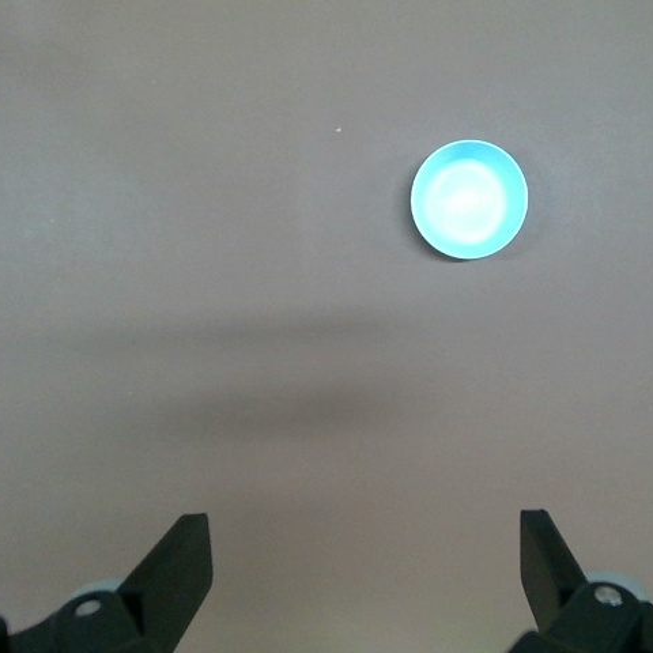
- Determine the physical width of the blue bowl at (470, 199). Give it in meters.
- 0.126 m, roughly.
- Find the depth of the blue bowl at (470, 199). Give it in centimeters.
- Its depth is about 57.7 cm.
